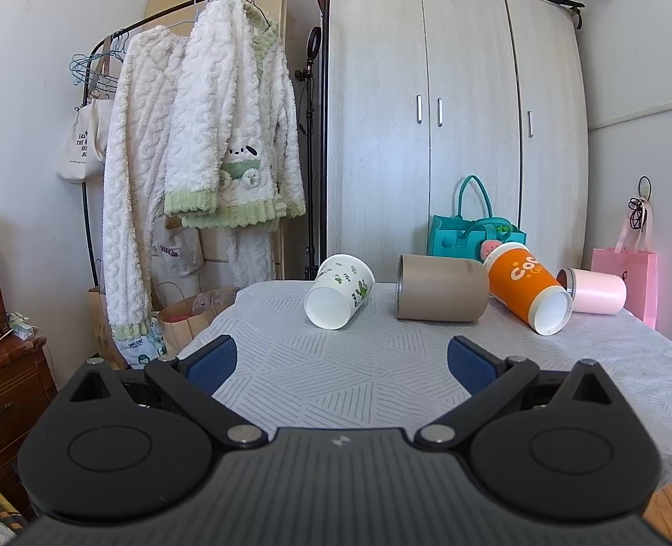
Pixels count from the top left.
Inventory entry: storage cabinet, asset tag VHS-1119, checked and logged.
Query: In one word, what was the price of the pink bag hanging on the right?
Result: Unknown
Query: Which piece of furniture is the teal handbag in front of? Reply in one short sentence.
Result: The teal handbag is in front of the pale wardrobe.
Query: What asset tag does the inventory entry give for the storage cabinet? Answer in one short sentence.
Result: The asset tag is VHS-1119.
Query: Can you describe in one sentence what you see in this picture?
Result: Several cups lie on their sides on a cloth-covered surface in front of my gripper, with a pale wardrobe, some bags and fluffy clothes on a rack behind them.
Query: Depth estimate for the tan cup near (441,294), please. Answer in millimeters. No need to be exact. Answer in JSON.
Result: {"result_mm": 342}
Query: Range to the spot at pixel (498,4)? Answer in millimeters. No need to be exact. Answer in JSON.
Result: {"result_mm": 818}
